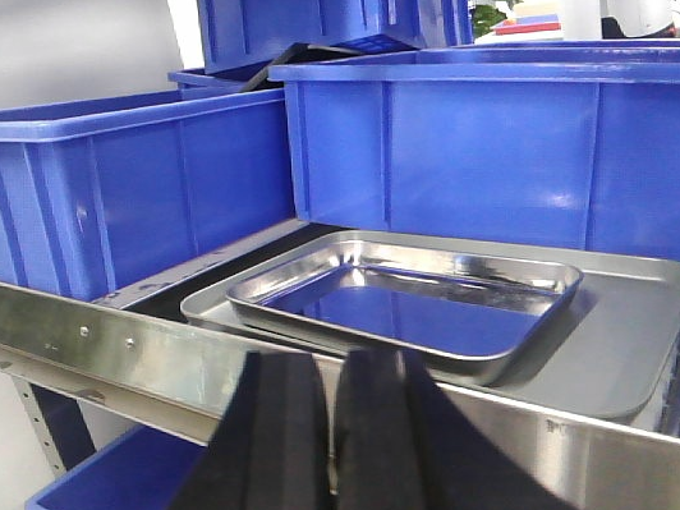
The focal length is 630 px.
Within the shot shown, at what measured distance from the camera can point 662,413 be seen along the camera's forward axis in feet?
1.140

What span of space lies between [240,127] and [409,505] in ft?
2.091

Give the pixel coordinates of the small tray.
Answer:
(409, 306)

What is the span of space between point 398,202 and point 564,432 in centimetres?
37.2

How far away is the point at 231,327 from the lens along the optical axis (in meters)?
0.481

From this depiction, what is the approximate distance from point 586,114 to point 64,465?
3.092 feet

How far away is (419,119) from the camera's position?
606 millimetres

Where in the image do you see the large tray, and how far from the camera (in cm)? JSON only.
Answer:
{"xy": [625, 329], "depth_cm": 44.7}

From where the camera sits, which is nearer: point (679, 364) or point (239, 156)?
point (679, 364)

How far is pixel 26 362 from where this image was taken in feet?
1.999

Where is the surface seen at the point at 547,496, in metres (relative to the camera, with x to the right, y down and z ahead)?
(0.023, 0.027, 0.073)

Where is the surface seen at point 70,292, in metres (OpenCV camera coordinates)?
(-0.241, 0.033, 0.560)

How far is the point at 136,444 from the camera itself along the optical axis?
1054 mm

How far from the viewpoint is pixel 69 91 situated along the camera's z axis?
994mm

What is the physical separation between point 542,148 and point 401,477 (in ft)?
1.718

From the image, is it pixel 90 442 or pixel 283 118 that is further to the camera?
pixel 90 442

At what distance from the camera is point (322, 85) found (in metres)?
0.656

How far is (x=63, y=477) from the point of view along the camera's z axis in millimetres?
994

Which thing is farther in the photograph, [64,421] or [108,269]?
[64,421]
